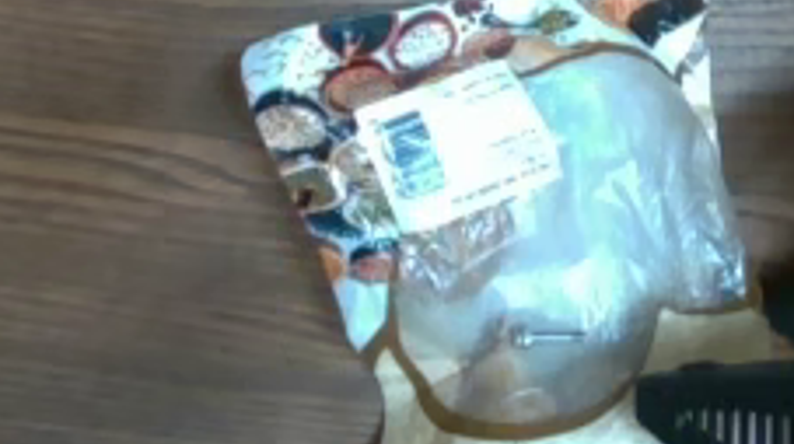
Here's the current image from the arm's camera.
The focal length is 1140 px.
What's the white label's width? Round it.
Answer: 5 cm.
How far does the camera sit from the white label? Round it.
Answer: 32 cm.
